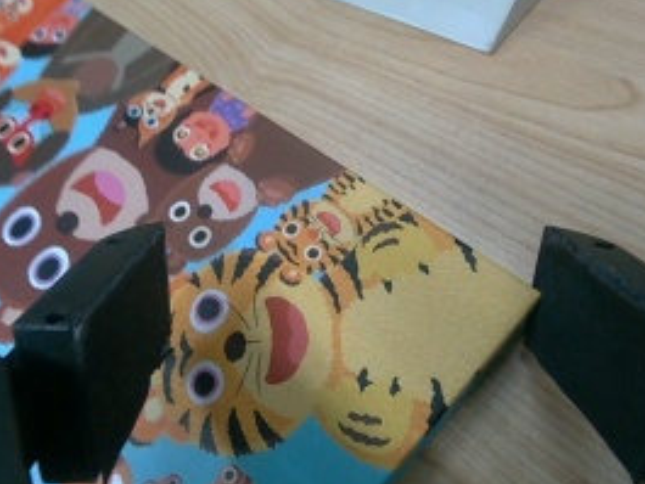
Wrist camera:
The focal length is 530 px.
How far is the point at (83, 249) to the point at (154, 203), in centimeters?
2.0

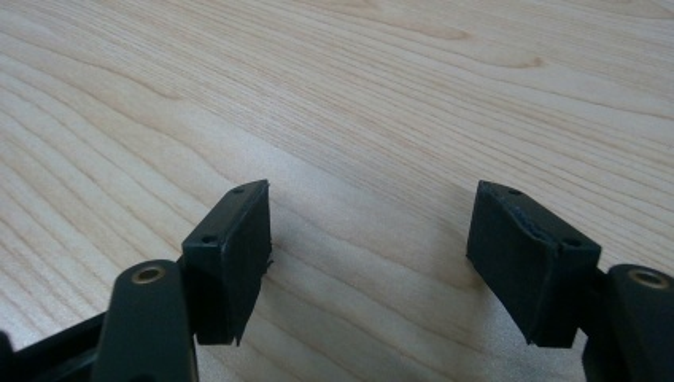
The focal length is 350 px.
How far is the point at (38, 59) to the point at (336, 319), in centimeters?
16.9

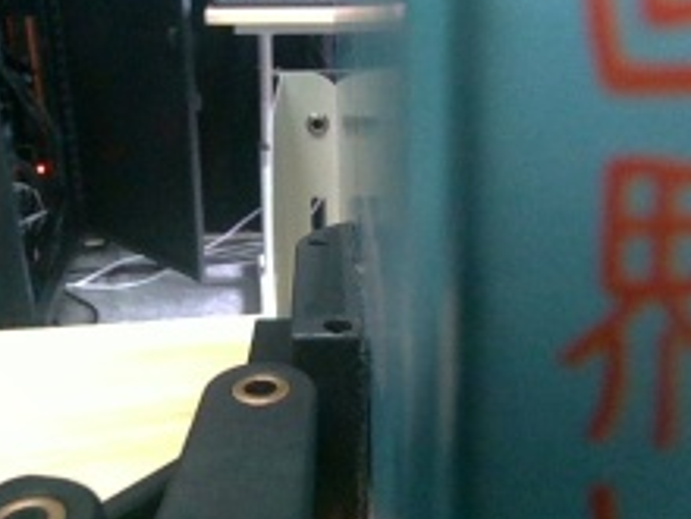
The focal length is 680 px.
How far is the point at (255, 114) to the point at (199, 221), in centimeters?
38.3

